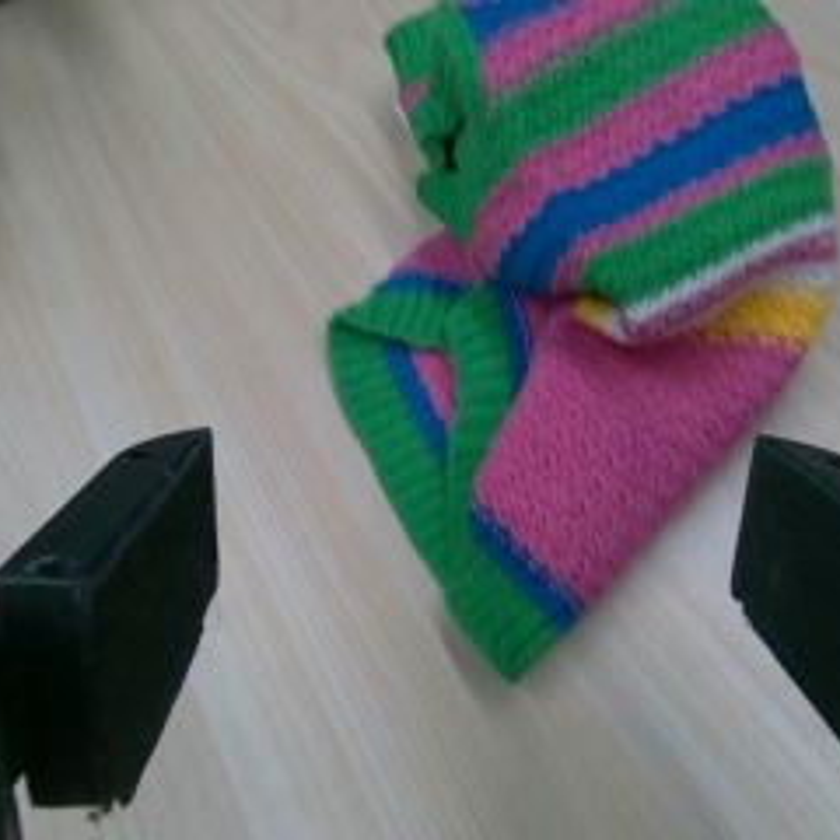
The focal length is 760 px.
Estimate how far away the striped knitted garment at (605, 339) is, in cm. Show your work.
True span ≈ 12.7 cm
Opposite edges: (330, 339), (810, 339)
Span in the image = 810 - 330 = 480 px
Distance from the camera = focal length * true span / span in the image = 760 * 12.7 / 480 = 20.1 cm
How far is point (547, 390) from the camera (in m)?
0.181
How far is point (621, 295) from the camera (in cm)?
16.5
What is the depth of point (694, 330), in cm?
19.5
